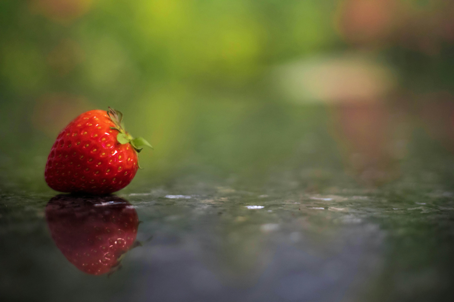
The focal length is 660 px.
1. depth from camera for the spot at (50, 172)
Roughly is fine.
9 inches
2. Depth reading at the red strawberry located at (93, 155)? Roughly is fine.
9 inches
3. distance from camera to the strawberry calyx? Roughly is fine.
9 inches
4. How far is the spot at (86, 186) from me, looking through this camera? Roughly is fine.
9 inches
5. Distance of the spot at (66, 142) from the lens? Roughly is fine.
9 inches
